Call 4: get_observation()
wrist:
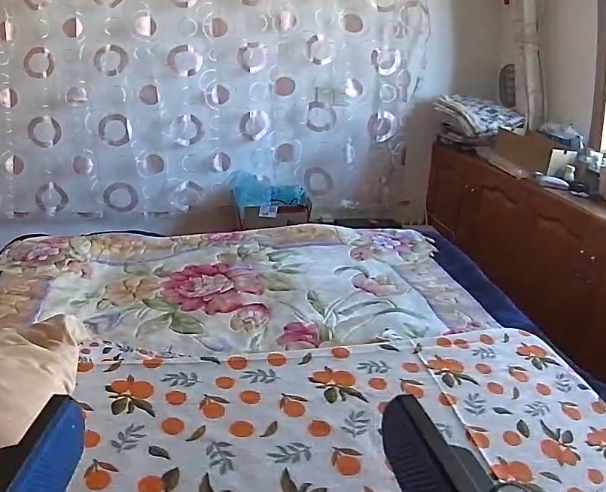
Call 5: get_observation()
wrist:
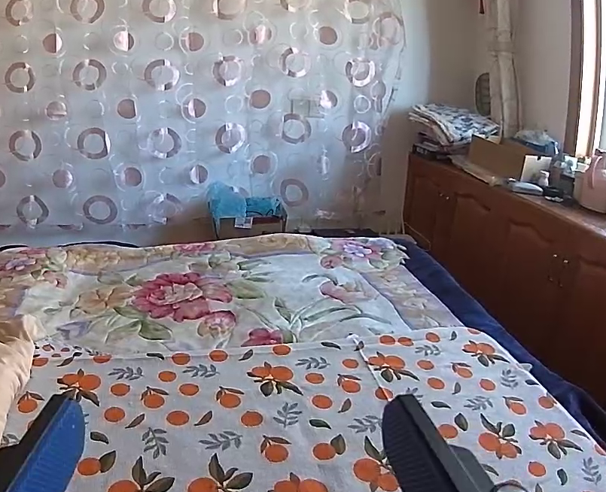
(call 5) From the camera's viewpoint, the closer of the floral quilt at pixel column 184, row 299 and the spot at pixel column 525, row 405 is the spot at pixel column 525, row 405.
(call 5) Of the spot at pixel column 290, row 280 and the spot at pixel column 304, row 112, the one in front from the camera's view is the spot at pixel column 290, row 280.
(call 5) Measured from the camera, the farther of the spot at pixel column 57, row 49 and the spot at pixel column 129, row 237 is the spot at pixel column 129, row 237.
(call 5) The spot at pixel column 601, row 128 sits 167 cm from the camera.
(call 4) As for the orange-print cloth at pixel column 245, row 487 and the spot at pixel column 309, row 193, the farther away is the spot at pixel column 309, row 193.
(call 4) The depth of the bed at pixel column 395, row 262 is 138 cm.
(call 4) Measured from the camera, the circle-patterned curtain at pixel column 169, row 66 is 180 cm away.
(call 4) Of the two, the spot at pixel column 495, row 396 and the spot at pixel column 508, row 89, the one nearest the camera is the spot at pixel column 495, row 396.
